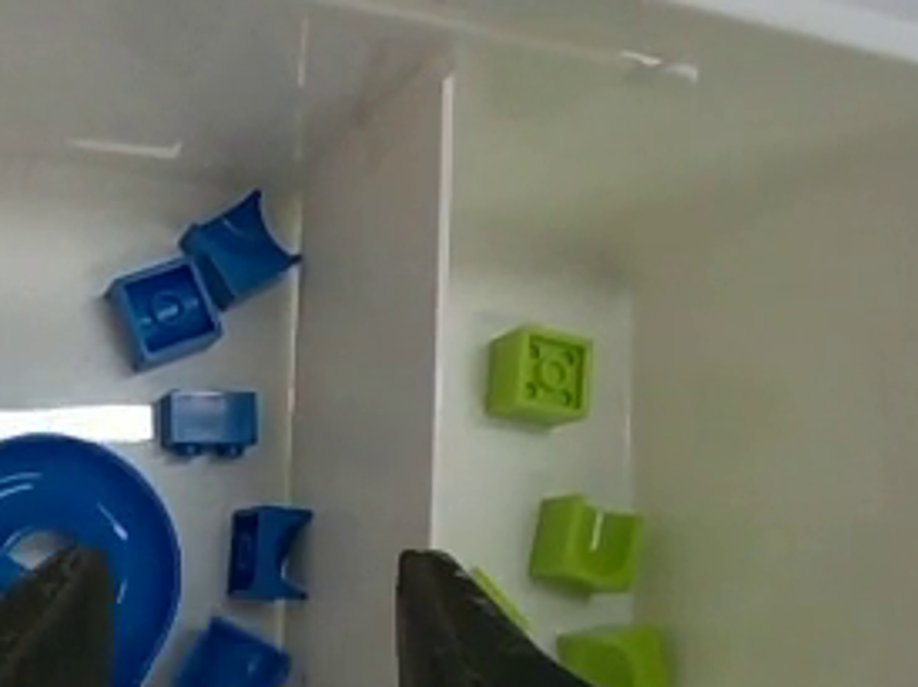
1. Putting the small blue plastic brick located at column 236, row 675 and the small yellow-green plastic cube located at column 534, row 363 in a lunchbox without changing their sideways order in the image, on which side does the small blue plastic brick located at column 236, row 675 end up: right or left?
left
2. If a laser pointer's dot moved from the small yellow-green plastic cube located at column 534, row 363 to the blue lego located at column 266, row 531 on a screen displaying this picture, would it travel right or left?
left
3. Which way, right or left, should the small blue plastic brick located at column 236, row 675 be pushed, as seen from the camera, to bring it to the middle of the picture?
right
